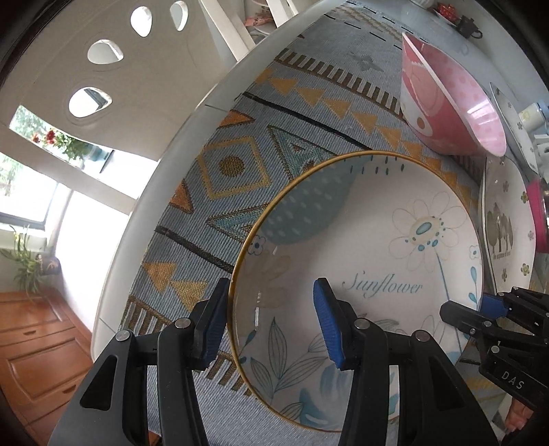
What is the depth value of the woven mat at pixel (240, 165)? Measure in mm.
145 millimetres.
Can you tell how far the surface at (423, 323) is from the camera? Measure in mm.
127 millimetres.
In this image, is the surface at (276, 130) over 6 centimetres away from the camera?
Yes.
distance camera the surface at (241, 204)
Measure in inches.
6 inches.
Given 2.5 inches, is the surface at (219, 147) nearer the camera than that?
No.
